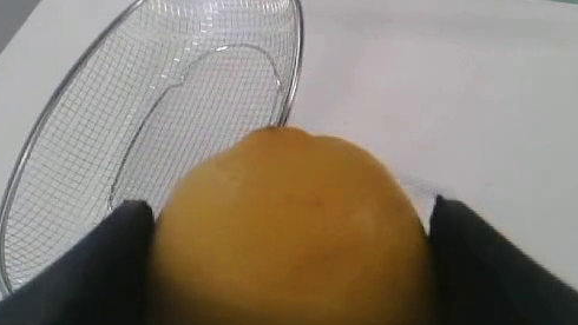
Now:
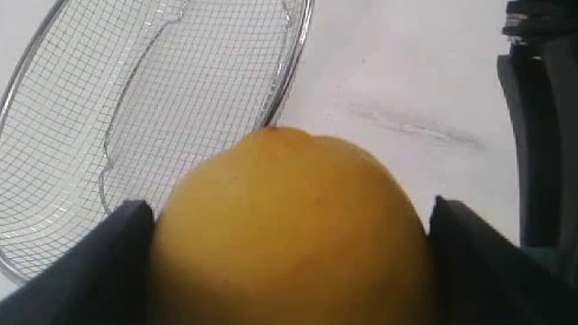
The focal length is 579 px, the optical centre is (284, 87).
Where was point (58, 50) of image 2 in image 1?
[71, 111]
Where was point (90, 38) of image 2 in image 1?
[100, 100]
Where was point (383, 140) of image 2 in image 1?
hidden
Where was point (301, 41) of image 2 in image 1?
[288, 103]
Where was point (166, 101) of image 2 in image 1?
[168, 158]
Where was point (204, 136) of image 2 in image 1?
hidden
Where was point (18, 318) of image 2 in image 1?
on the gripper
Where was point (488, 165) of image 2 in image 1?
hidden
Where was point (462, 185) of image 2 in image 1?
hidden
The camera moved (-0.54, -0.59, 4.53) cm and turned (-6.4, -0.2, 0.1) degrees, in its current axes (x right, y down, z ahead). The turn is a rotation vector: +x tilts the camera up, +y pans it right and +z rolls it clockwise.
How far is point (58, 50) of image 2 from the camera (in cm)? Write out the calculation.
In image 1: (71, 111)
Lens distortion: small
Without the rotation = (71, 111) rotated by (6.4, 0.2, -0.1) degrees = (73, 47)
Parallax in x = 73 − 58 = 15 px
Pixels from centre = 73 − 284 = -211 px
Depth = (focal length × move right − pixels from centre × move ahead) ÷ parallax = (579 × (-0.54) − (-211) × 4.53) ÷ 15 = (-312.66 − (-955.83)) ÷ 15 = 643.17 ÷ 15 = 42.9 cm
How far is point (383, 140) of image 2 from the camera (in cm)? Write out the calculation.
In image 1: hidden, so can't triangulate
Depth by eye ≈ 35.4 cm
